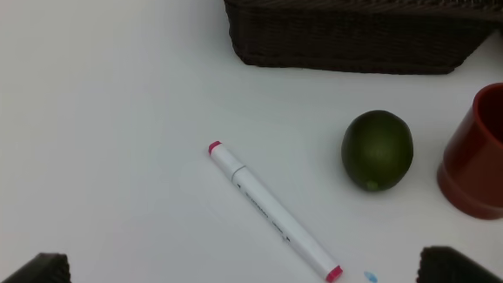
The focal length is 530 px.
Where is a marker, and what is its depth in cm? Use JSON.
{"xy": [292, 232], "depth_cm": 43.1}
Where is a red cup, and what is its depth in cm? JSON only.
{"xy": [471, 169], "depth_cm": 42.6}
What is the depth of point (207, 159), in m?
0.48
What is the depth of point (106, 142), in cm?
48.2
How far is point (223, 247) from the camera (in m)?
0.43
